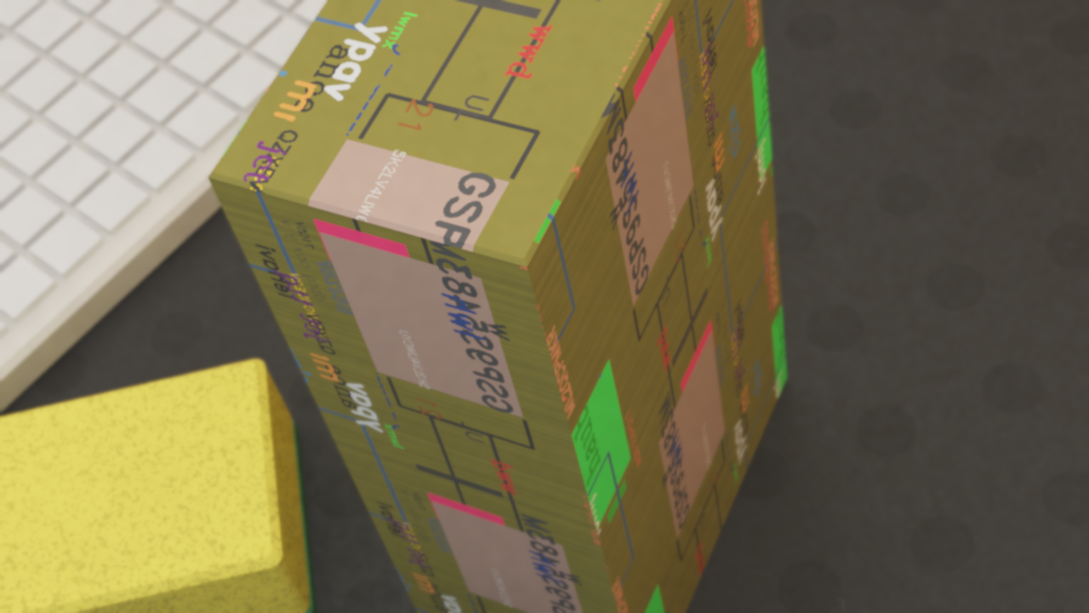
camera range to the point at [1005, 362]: 466 millimeters
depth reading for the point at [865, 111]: 523 millimeters
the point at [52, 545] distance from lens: 435 millimeters
